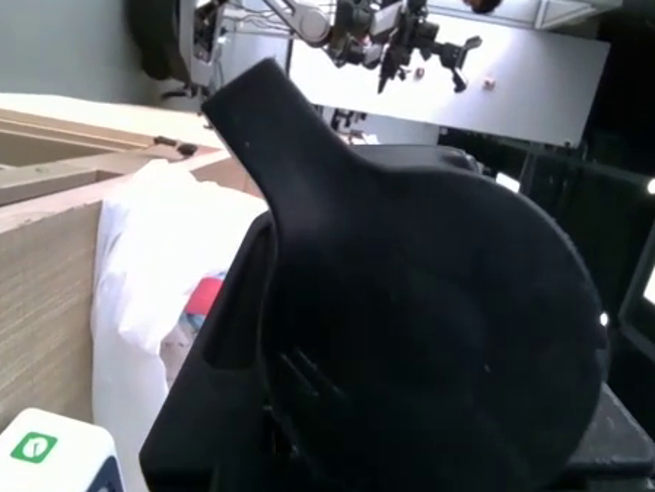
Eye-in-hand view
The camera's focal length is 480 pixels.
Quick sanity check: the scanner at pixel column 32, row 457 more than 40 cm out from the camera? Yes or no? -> No
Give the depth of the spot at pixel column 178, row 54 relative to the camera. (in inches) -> About 73.3 in
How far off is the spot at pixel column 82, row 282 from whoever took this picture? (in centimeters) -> About 32.8 cm
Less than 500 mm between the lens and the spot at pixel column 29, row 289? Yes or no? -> Yes
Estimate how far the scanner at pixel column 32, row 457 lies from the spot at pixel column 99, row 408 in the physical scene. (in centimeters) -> About 8.7 cm
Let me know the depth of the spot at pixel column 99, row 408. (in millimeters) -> About 335 mm
